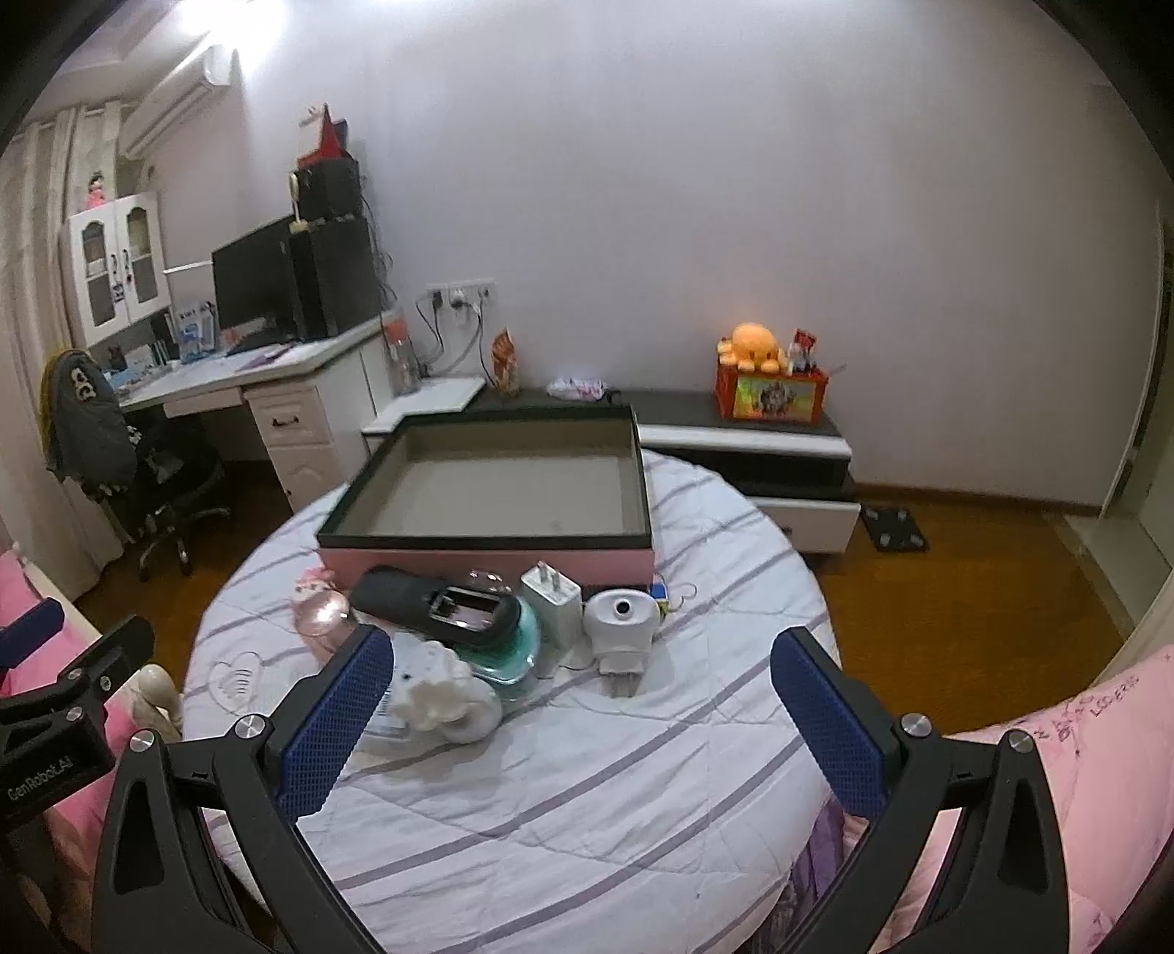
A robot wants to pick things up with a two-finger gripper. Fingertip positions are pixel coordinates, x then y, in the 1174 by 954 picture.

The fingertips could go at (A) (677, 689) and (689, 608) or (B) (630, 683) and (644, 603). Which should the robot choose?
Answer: B

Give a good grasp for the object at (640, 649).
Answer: [[574, 634], [670, 633]]

